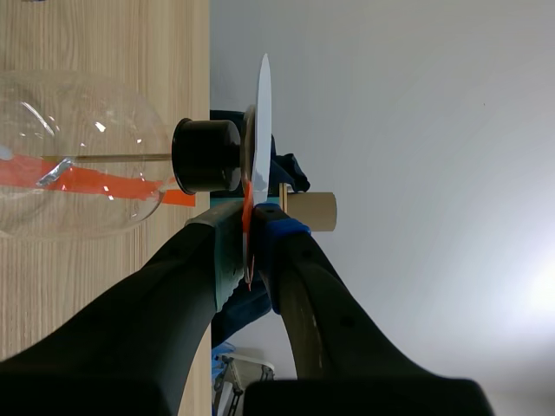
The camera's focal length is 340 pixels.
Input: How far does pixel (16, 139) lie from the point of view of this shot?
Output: about 0.162 metres
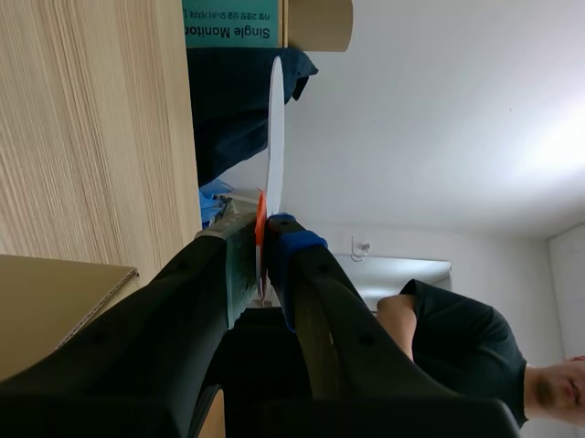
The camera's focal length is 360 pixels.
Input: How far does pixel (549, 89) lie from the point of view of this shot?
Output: about 1.179 metres
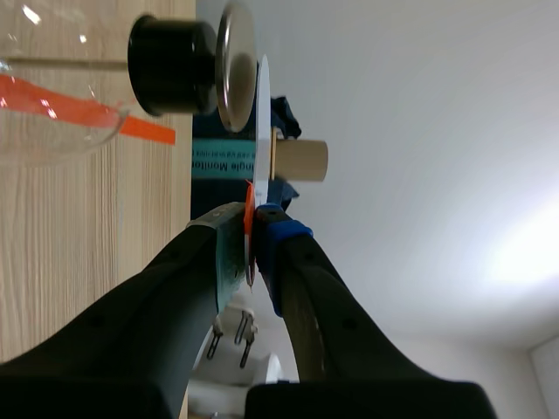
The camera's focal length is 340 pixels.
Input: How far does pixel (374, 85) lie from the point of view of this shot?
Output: about 1.015 metres
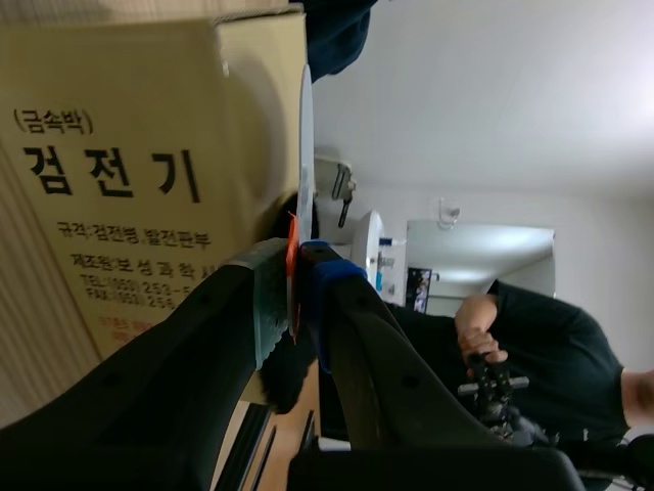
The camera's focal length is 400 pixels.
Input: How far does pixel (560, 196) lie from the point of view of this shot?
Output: about 2.391 metres
